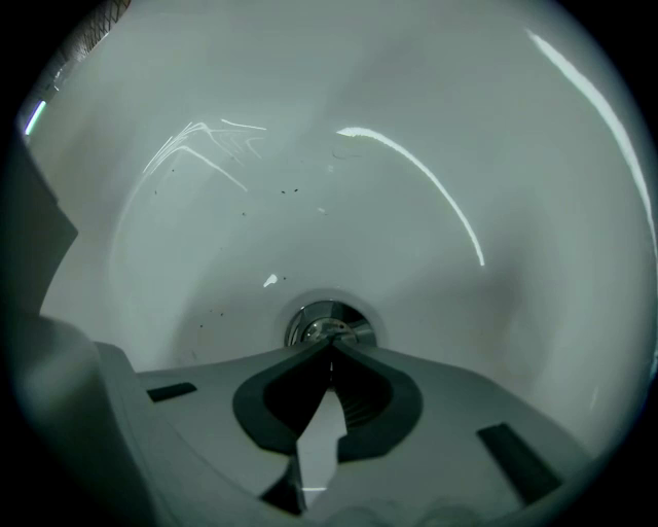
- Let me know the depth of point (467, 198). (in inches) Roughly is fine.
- around 4 inches
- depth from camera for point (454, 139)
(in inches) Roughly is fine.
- around 4 inches
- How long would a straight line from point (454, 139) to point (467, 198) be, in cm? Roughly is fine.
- around 6 centimeters
